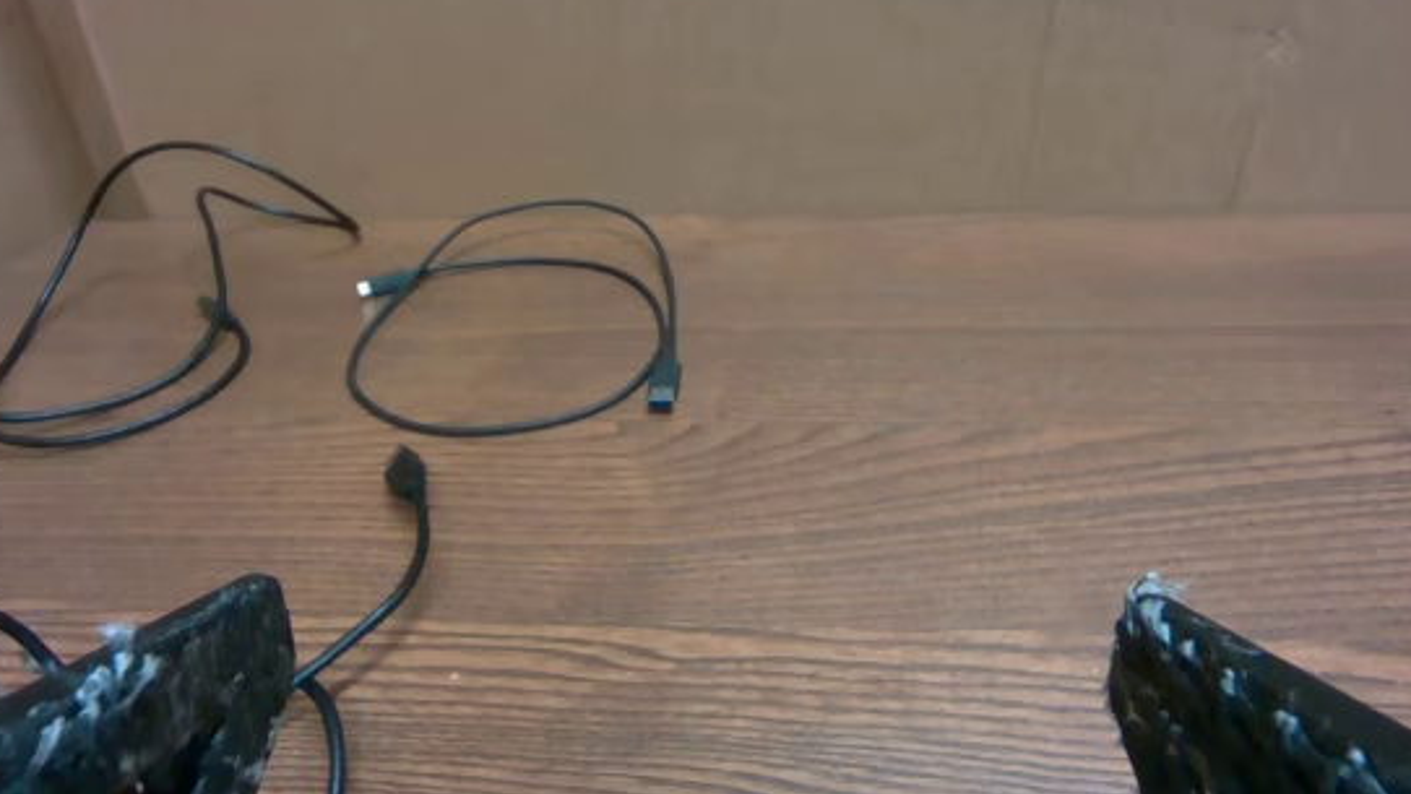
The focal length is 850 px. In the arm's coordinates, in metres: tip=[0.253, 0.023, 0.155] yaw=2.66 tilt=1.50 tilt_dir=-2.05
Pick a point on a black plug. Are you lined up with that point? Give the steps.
Black plug: at (407, 472)
Where the gripper would land if lowered straight down: below the image
Gap right in the image: about -0.138 m
Gap up in the image: about 0.223 m
Image right, in the arm's axes = (cos(yaw), sin(yaw)) = (cos(2.66), sin(2.66)) = (-0.886, 0.463)
Image up, in the arm's axes = (-sin(yaw), cos(yaw)) = (-0.463, -0.886)
Move = gap right * image right + gap up * image up = -0.138 * (-0.886, 0.463) + 0.223 * (-0.463, -0.886) = (0.019, -0.261) m
New position = tip + move = (0.253, 0.023) + (0.019, -0.261) = (0.272, -0.238) m
Length of the move = sqrt(0.019^2 + (-0.261)^2) = 0.262 m
Lined up (within 0.02 m)? 0.262 >= 0.02, so no
